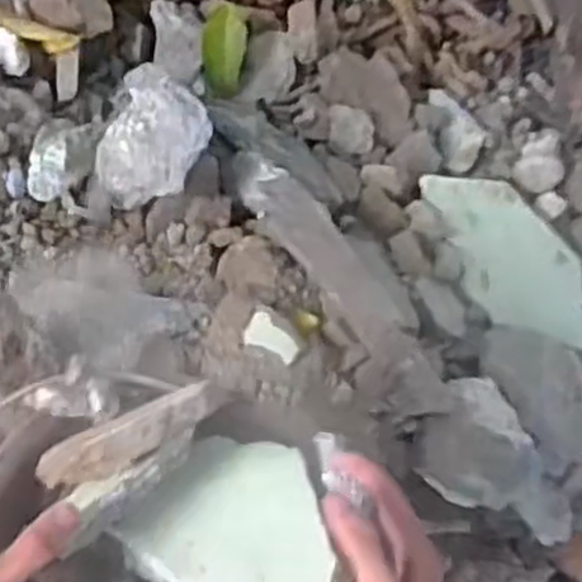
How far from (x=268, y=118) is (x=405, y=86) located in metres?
0.171

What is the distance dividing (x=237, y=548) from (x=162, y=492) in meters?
0.058

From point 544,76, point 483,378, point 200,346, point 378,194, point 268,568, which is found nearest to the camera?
point 268,568

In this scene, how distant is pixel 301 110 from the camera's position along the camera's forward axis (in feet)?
3.442

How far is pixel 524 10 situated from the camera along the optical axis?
4.000ft

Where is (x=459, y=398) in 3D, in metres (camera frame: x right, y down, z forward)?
(0.161, 0.106, 0.864)

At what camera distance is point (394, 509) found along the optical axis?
504 mm

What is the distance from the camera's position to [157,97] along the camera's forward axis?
2.681 feet

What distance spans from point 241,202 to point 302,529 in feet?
1.636

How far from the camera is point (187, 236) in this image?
871mm

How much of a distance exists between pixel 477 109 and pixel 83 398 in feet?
2.421

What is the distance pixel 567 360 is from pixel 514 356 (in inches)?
2.93

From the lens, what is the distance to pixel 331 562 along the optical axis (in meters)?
0.467

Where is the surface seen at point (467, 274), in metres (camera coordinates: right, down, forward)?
(0.192, -0.016, 1.009)

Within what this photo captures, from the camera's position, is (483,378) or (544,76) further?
(544,76)

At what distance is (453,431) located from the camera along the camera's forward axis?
2.818ft

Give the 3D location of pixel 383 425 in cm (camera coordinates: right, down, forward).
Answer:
(9.0, 13.3, 86.5)

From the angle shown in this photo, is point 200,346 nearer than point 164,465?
No

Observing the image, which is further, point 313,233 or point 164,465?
point 313,233

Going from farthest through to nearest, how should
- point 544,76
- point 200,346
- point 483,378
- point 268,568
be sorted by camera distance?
point 544,76 → point 483,378 → point 200,346 → point 268,568

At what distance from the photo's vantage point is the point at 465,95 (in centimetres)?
114.7

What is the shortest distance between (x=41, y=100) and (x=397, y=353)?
0.497m

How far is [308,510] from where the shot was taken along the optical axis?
490 millimetres
